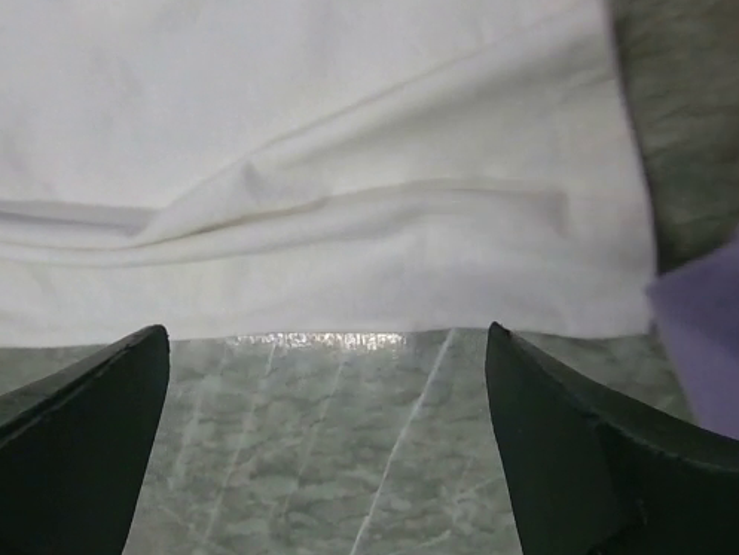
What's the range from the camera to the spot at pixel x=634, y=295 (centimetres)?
About 24.3 cm.
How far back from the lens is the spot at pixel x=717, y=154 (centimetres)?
About 22.4 cm.
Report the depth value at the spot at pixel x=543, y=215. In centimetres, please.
About 24.4 cm.
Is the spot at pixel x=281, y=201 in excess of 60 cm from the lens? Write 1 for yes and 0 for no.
0
